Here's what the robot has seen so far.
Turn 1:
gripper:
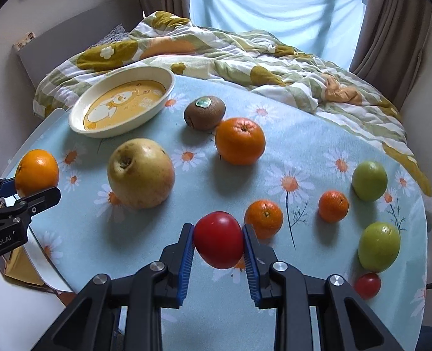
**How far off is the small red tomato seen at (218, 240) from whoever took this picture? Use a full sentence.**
The distance between the lens and the small red tomato seen at (218, 240) is 3.9 inches.

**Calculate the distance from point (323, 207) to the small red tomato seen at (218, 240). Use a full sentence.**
The straight-line distance between point (323, 207) and the small red tomato seen at (218, 240) is 5.5 inches.

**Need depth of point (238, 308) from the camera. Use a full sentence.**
From the lens, point (238, 308) is about 5.6 inches away.

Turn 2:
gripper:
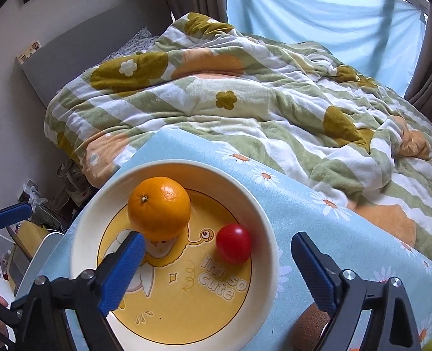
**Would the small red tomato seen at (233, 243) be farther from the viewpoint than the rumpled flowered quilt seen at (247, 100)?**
No

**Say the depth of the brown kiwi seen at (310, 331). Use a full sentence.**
From the viewpoint of this photo, the brown kiwi seen at (310, 331) is 3.8 inches away.

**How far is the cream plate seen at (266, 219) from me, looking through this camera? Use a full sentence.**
The cream plate seen at (266, 219) has a depth from the camera of 5.9 inches.

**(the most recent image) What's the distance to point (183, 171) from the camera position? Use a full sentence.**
The depth of point (183, 171) is 7.5 inches.

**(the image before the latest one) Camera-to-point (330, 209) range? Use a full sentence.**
The distance between the camera and point (330, 209) comes out to 6.8 inches.

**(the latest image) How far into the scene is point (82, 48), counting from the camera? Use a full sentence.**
The camera sees point (82, 48) at a depth of 27.4 inches.

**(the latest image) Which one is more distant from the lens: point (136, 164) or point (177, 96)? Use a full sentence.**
Of point (136, 164) and point (177, 96), the one sitting further away is point (177, 96).

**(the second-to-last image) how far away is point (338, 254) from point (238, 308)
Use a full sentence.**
The 3D distance between point (238, 308) and point (338, 254) comes to 4.8 inches.

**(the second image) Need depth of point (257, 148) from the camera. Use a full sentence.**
Point (257, 148) is at a depth of 16.2 inches.

